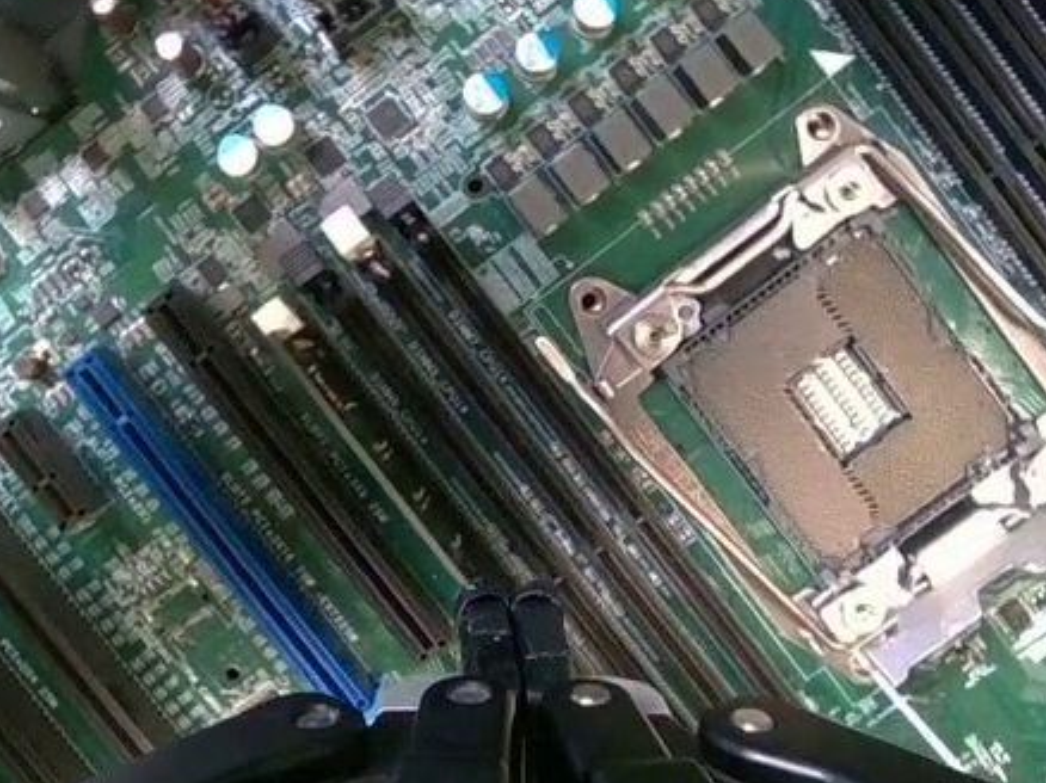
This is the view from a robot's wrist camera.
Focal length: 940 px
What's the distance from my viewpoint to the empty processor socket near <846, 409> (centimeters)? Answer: 18.8 cm.
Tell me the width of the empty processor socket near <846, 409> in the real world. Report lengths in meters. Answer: 0.048 m.
